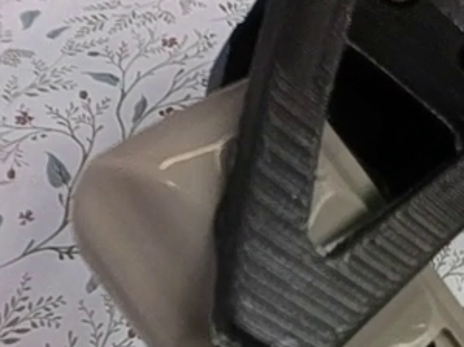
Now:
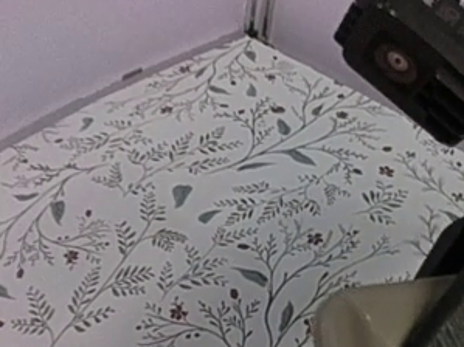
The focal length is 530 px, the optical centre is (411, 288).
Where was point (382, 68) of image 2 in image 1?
moved
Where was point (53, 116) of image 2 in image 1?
out of view
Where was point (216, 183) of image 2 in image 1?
[66, 5]
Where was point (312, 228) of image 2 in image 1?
[166, 34]
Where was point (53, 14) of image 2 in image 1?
out of view
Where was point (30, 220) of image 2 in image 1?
out of view
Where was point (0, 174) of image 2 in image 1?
out of view
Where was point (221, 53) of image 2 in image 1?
out of view
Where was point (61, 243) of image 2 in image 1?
out of view
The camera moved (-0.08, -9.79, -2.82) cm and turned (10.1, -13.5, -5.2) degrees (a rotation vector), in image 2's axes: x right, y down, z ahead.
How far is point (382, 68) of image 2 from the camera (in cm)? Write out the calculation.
Match in image 1: it moved, so can't triangulate
Depth by eye ~ 15.3 cm
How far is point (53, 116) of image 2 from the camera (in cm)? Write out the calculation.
Match in image 1: out of view, so can't triangulate
Depth by eye ~ 47.3 cm
